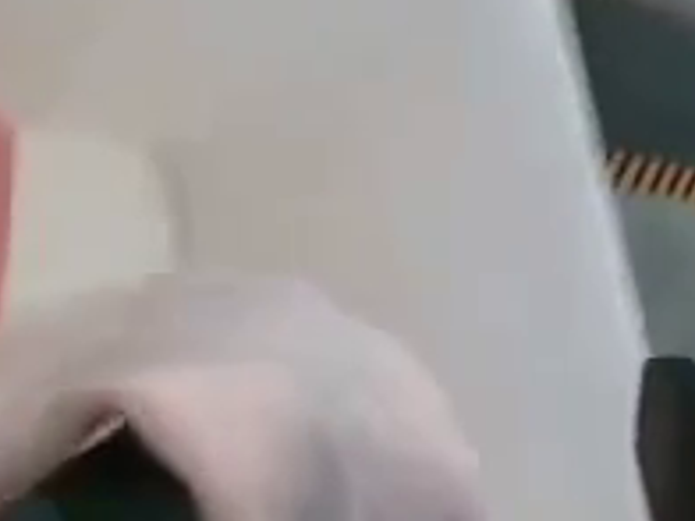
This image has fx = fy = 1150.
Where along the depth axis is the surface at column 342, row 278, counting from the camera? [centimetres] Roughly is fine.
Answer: 44 centimetres
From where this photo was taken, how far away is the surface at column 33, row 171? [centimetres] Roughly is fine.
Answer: 47 centimetres
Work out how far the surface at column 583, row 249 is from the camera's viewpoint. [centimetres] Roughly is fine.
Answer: 37 centimetres
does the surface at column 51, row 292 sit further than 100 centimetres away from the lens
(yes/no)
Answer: No
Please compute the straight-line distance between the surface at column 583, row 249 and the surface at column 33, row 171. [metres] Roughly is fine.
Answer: 0.23 metres
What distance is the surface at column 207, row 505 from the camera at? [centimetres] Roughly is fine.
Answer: 8 centimetres
